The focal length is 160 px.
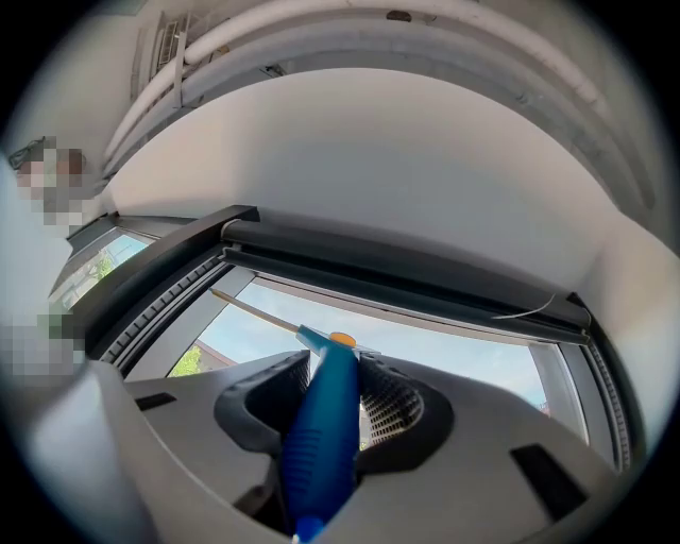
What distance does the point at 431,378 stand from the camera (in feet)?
0.198

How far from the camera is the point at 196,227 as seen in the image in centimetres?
20.5

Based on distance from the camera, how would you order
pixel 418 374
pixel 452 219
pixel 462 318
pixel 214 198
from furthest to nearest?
pixel 214 198
pixel 452 219
pixel 462 318
pixel 418 374

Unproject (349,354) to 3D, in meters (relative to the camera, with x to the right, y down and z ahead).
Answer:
(0.008, 0.055, 0.105)

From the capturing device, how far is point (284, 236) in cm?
20.9

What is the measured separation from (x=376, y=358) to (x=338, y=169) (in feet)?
0.843

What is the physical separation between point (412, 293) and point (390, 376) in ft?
0.402

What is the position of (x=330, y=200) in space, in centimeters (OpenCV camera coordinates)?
(-1.2, -12.9, 25.8)

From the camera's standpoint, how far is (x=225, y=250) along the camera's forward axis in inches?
8.20

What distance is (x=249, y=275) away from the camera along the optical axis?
27.2 centimetres

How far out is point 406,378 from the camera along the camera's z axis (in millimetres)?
63

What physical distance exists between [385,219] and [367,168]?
0.282 ft

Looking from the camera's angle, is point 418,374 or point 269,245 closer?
point 418,374

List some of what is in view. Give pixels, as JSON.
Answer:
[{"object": "blue handle", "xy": [324, 430]}, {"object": "thin blade", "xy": [255, 312]}]

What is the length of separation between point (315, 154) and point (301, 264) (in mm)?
179

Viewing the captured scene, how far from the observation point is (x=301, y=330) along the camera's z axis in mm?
133

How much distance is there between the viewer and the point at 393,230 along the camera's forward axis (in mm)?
259

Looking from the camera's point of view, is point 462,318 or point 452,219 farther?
point 452,219
